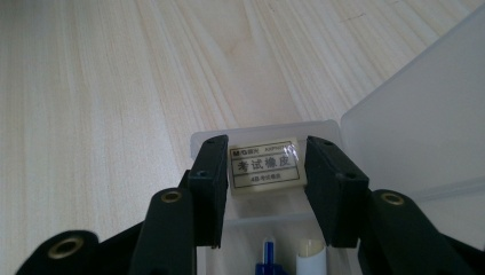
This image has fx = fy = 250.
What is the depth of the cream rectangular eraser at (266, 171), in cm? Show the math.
True span ≈ 1.7 cm
Edge pixels: (262, 142), (269, 189)
Apparent span = √((269 − 262)² + (189 − 142)²) = 48 px
Distance from the camera = focal length × true span / apparent span = 250 × 1.7 / 48 = 8.9 cm
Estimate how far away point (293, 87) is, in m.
0.15
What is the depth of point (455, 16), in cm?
16.5
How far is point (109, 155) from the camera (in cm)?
14.1
